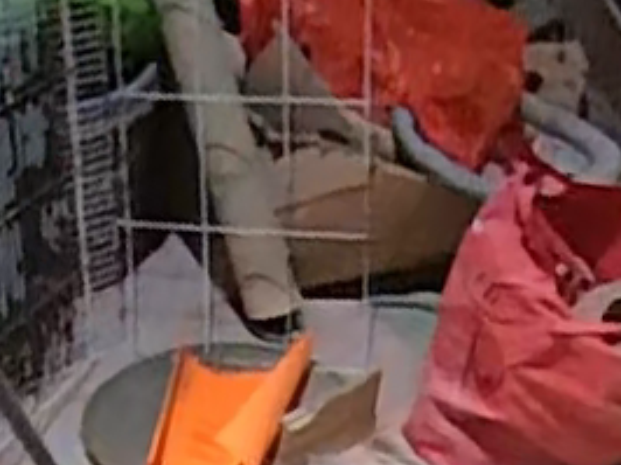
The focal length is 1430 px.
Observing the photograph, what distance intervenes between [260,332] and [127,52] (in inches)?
14.35

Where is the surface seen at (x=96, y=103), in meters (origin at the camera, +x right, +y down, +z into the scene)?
(-0.227, -0.136, 1.513)

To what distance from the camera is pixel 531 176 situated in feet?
4.509

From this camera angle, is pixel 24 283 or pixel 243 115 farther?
pixel 243 115

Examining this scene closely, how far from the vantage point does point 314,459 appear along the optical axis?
1.380 m

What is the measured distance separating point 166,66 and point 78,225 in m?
0.200

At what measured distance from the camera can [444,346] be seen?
140.8 cm

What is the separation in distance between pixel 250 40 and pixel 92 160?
23.2 centimetres

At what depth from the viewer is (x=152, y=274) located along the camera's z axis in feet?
5.390

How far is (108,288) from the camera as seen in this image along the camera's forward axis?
5.262 ft

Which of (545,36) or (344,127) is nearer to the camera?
(344,127)

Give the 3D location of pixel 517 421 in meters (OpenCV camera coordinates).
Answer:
(0.201, 0.185, 1.408)

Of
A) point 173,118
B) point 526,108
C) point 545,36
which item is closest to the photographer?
point 173,118

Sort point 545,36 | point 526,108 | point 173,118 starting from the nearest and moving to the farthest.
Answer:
point 173,118 → point 526,108 → point 545,36

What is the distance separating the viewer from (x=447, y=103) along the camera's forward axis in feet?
5.140

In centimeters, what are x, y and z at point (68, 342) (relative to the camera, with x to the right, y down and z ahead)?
(-25.9, 11.8, 152.0)

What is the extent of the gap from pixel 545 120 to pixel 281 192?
0.355 m

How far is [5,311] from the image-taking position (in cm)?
138.6

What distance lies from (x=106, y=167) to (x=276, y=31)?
24.5 cm

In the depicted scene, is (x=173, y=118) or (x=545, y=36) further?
(x=545, y=36)

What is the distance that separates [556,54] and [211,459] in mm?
808

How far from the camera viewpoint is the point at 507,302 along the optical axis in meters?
1.342

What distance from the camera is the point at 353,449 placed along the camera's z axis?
1381 millimetres
